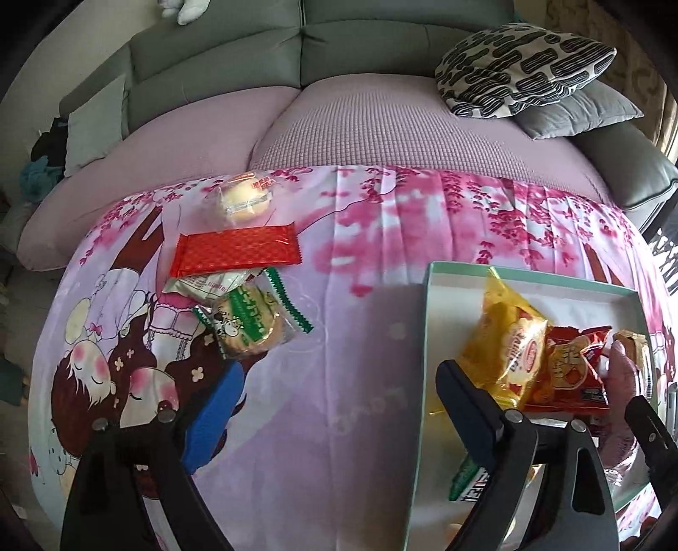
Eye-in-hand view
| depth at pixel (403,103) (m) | 0.39 |
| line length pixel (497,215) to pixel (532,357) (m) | 0.19 |
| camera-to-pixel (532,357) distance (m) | 0.12 |
